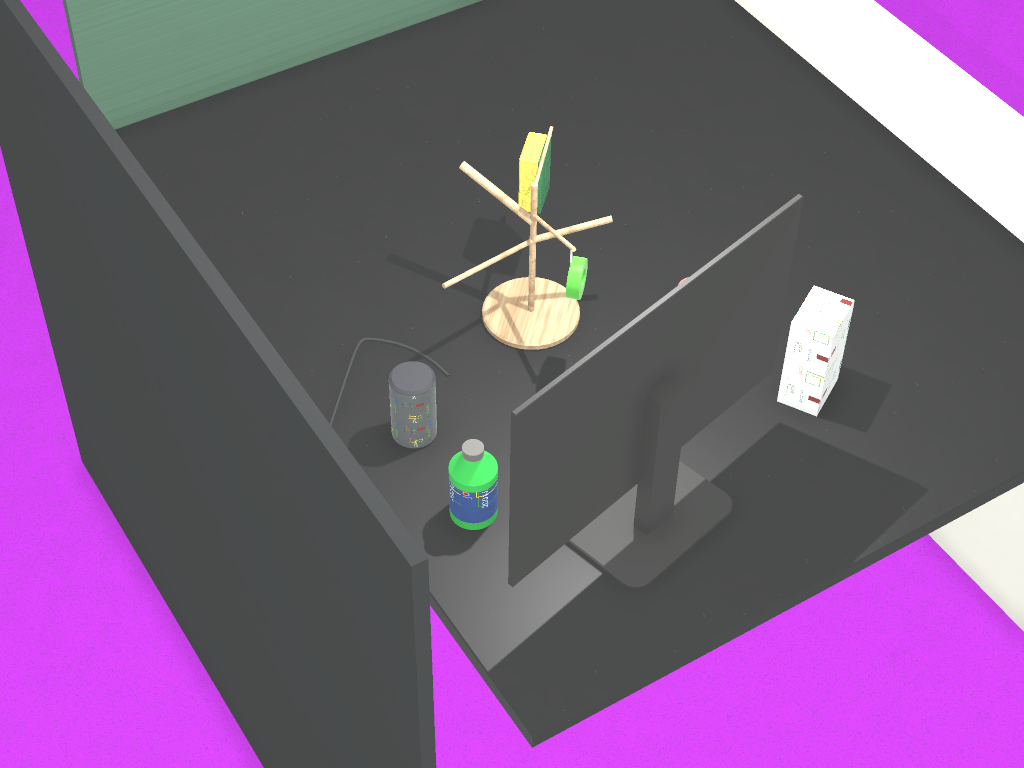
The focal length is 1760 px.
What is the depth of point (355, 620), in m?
2.11
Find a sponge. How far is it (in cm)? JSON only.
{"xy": [531, 170], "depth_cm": 259.9}
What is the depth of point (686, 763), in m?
3.10
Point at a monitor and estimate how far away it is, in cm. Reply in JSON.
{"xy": [648, 418], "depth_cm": 228.1}
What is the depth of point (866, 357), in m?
2.69
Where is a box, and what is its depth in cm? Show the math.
Pixel: (815, 350)
Edge pixels: (801, 410), (827, 290)
Size in pixels = sqrt((827 - 801)**2 + (410 - 290)**2) = 123 px
True size ~ 18.7 cm
Distance from the camera = focal length * true size / size in pixels = 1760 * 18.7 / 123 = 267.6 cm
